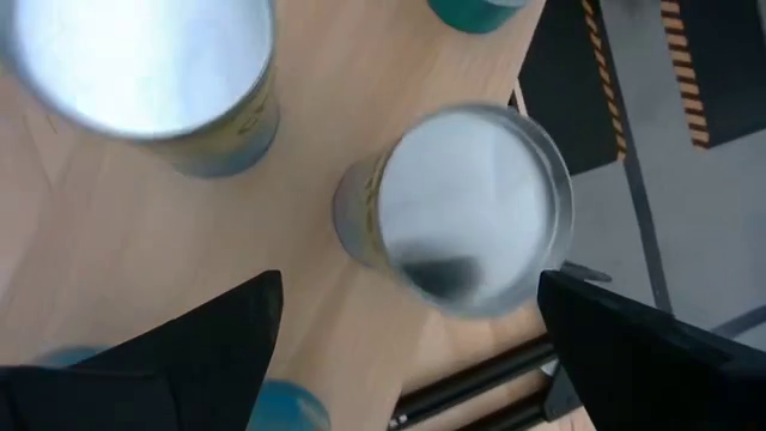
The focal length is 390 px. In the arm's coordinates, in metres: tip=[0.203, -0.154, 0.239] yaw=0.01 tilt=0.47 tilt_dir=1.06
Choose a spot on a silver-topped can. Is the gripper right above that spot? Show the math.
Silver-topped can: at (472, 210)
Spot straight below the gripper: (405, 280)
Error right in the picture ~ 0.023 m
Error up in the picture ~ 0.023 m
Picture right, in the arm's axes = (cos(yaw), sin(yaw)) = (cos(0.01), sin(0.01)) = (1.000, 0.010)
Picture up, in the arm's axes = (-sin(yaw), cos(yaw)) = (-0.010, 1.000)
Move = error right * picture right + error up * picture up = 0.023 * (1.000, 0.010) + 0.023 * (-0.010, 1.000) = (0.023, 0.023) m
Goal = tip + move = (0.203, -0.154) + (0.023, 0.023) = (0.226, -0.131) m
Length of the move = sqrt(0.023**2 + 0.023**2) = 0.033 m
Lined up (within 0.02 m)? 0.033 >= 0.02, so no
